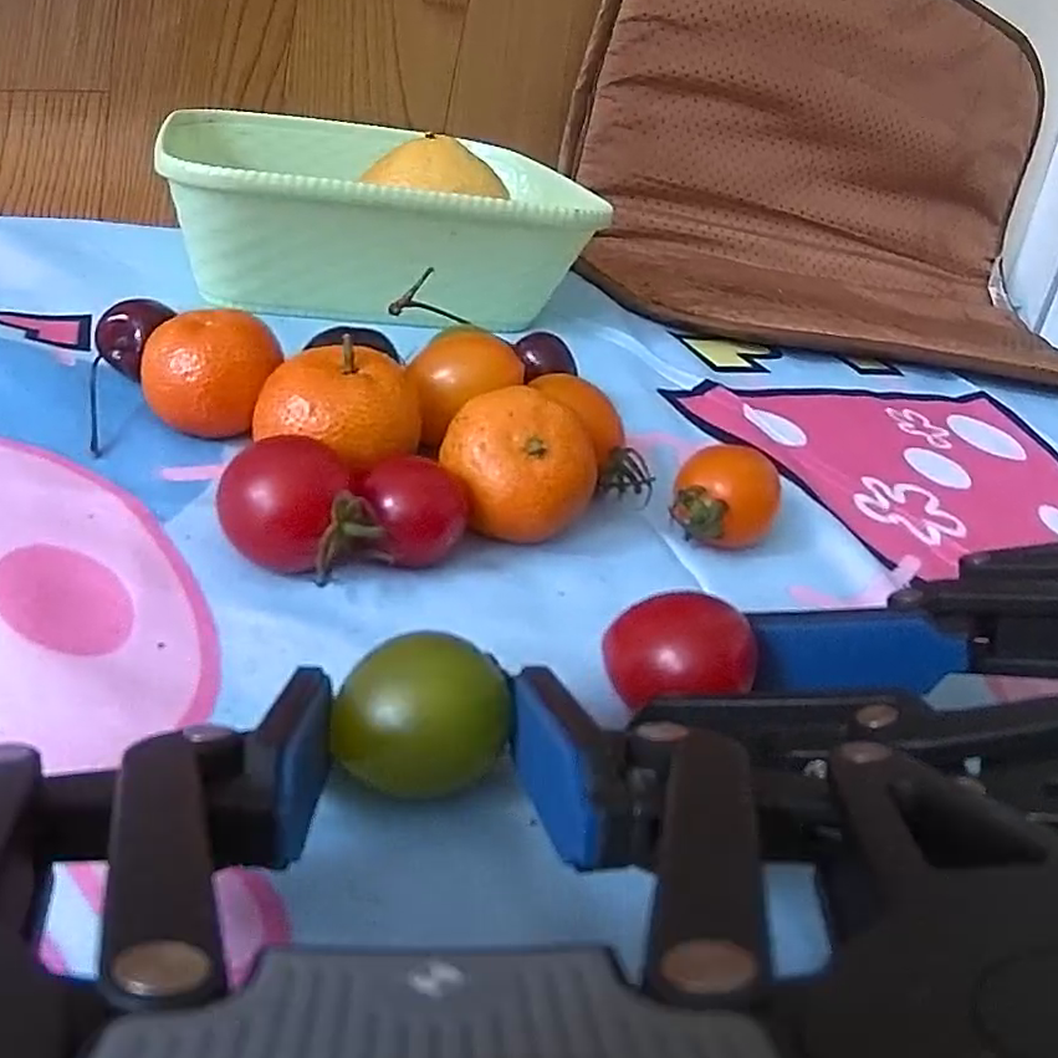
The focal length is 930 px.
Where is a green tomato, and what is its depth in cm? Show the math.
Pixel: (422, 713)
Endpoints: (421, 632), (421, 800)
Size in pixels = 800 − 632 = 168 px
True size ≈ 2.8 cm
Distance from the camera = focal length × true size ÷ size in pixels = 930 × 2.8 ÷ 168 = 15.5 cm
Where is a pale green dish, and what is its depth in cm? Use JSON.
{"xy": [361, 241], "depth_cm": 30.3}
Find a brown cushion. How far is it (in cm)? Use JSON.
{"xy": [808, 117], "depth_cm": 49.2}
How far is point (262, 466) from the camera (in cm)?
19.3
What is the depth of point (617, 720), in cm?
18.0
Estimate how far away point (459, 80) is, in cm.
45.8
